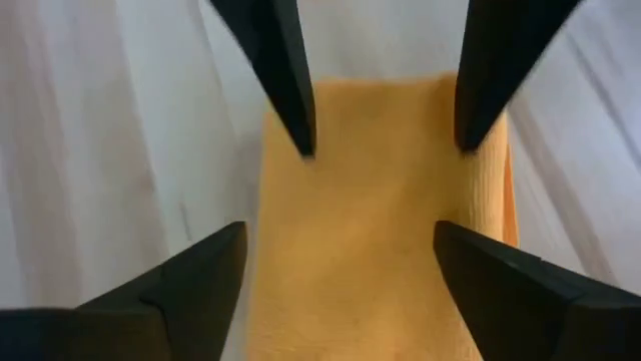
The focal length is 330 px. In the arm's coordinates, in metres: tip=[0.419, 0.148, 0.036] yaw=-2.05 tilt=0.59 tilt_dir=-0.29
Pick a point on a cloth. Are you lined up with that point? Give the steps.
Cloth: pixel (353, 302)
Spot straight below the gripper: (350, 234)
Offset right in the image ≈ 0.000 m
Offset up in the image ≈ -0.025 m
Image right, in the arm's axes = (cos(yaw), sin(yaw)) = (cos(-2.05), sin(-2.05)) = (-0.461, -0.887)
Image up, in the arm's axes = (-sin(yaw), cos(yaw)) = (0.887, -0.461)
Move = offset right × image right + offset up × image up = 0.000 × (-0.461, -0.887) + (-0.025) × (0.887, -0.461) = (-0.022, 0.012) m
Target = tip + move = (0.419, 0.148) + (-0.022, 0.012) = (0.397, 0.160) m
Distance to move = √((-0.022)² + 0.012²) = 0.025 m
Lined up (within 0.02 m)? 0.025 ≥ 0.02, so no
